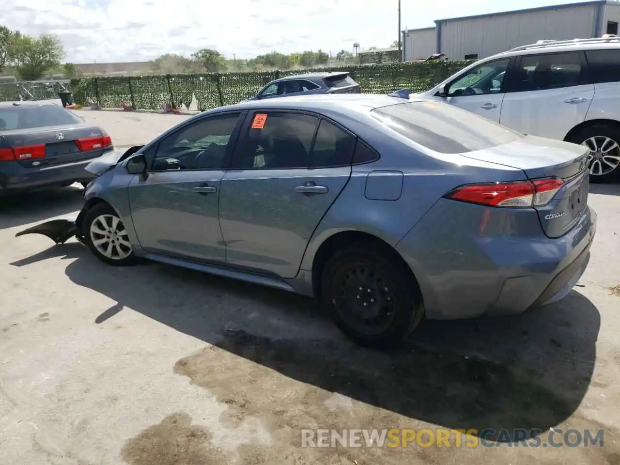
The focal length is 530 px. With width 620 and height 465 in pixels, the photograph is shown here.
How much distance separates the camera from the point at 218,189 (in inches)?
155

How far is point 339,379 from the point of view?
3.16 metres

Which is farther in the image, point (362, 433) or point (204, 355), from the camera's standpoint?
point (204, 355)

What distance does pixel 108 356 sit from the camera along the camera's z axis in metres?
3.55

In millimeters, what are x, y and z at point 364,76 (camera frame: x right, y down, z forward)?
(2028, -5795, 19812)

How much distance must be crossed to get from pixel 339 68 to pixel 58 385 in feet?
62.0

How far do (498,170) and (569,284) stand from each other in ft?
2.91

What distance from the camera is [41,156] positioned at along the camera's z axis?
23.4 ft

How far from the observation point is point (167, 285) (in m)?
4.68

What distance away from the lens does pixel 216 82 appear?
2319 centimetres

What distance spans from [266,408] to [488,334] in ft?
5.26

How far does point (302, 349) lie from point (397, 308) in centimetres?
73

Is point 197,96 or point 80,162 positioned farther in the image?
point 197,96

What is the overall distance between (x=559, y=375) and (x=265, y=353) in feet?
5.86

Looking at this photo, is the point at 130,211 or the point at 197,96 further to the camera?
the point at 197,96

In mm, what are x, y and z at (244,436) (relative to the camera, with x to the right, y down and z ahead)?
(-336, 1045, 2725)

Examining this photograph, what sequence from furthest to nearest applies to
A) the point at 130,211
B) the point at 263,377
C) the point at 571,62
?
the point at 571,62
the point at 130,211
the point at 263,377

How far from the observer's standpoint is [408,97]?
4.20 metres

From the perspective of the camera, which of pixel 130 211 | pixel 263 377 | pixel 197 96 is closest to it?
pixel 263 377

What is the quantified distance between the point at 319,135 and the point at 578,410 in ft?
7.23

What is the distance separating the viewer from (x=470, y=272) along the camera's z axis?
2.94 m

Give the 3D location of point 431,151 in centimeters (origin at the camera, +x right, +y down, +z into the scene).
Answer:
(72, -47, 313)

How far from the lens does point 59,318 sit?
4152 mm
